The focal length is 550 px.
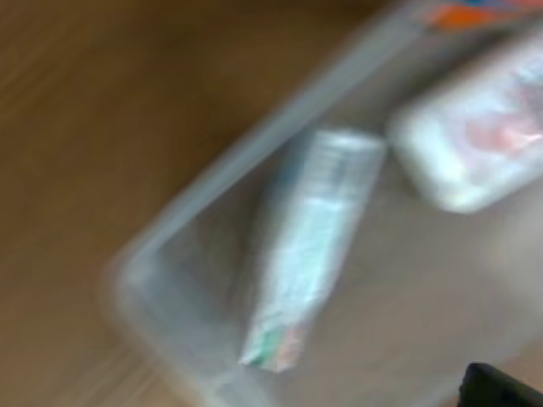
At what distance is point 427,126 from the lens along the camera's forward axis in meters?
0.284

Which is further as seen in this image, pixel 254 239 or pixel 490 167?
pixel 254 239

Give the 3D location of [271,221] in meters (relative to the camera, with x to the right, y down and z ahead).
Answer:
(-0.001, 0.010, 0.316)

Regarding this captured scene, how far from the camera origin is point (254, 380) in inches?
13.11

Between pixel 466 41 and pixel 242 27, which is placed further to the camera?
pixel 466 41

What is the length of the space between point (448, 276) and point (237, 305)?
0.126 meters

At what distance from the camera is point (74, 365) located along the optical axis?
313 mm

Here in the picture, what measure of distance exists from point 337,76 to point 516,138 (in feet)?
0.314

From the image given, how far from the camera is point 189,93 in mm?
295

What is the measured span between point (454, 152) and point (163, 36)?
0.530 ft

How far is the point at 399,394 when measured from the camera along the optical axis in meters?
0.349

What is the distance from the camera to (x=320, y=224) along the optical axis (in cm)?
26.4

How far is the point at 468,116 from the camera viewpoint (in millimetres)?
285

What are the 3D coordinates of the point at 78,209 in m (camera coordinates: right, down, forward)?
(-0.109, 0.003, 0.297)

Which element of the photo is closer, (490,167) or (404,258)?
(490,167)

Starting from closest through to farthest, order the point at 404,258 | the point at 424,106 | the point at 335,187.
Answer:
1. the point at 335,187
2. the point at 424,106
3. the point at 404,258

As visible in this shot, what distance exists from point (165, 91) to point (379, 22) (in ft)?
0.397

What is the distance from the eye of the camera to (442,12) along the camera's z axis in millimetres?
308

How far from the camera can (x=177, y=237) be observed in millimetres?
308

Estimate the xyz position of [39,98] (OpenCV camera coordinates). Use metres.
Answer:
(-0.126, -0.057, 0.283)

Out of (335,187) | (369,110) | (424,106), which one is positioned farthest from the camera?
(369,110)

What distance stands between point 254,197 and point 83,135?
0.102 meters

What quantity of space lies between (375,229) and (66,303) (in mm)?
185
